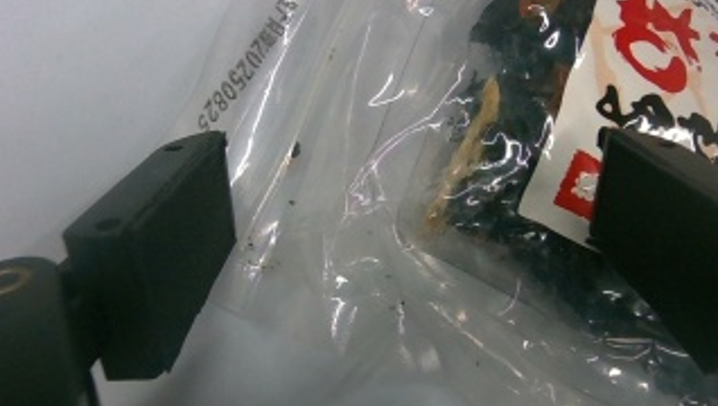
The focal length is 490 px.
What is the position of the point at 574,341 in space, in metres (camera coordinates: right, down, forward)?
(0.044, 0.028, 0.098)

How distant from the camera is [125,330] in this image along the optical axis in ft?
0.215

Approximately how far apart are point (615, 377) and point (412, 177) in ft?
0.189

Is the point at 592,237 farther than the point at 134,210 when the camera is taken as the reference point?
Yes

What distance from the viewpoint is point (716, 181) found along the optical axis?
0.227 ft

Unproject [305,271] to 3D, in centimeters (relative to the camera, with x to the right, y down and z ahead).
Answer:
(-1.1, 1.4, 10.2)

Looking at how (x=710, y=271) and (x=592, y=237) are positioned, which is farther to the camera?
(x=592, y=237)

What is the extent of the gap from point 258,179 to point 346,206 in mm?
19

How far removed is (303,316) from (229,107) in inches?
1.88

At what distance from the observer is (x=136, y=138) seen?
0.105 m

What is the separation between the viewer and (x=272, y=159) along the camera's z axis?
0.105 m

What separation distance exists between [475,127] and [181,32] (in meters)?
0.071

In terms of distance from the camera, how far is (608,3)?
0.380ft

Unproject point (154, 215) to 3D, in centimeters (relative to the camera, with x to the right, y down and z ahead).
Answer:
(-2.7, 0.2, 6.6)

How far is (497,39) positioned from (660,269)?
63 mm

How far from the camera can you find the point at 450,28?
0.369 ft

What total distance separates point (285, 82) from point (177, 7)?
0.110ft

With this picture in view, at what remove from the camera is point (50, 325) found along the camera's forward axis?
0.175 feet

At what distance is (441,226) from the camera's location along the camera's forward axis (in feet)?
0.330

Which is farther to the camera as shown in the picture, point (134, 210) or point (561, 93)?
point (561, 93)

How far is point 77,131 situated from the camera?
0.340ft
